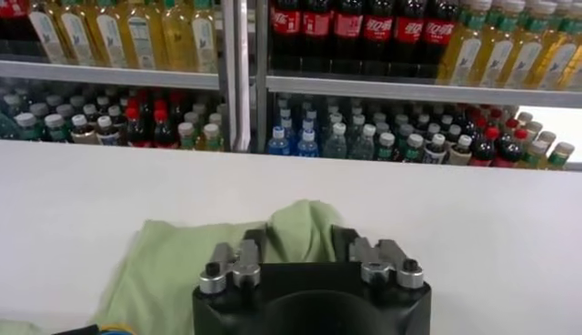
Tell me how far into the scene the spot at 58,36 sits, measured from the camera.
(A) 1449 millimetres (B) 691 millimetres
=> B
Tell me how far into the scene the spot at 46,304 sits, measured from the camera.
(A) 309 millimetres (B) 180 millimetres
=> B
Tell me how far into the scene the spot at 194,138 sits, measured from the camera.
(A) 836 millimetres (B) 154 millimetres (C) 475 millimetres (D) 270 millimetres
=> A
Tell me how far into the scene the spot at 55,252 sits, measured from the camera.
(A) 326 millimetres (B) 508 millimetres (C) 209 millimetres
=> C
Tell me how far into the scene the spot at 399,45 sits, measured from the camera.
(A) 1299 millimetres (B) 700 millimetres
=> B
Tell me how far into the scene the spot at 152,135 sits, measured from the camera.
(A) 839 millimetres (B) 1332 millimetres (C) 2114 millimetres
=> A
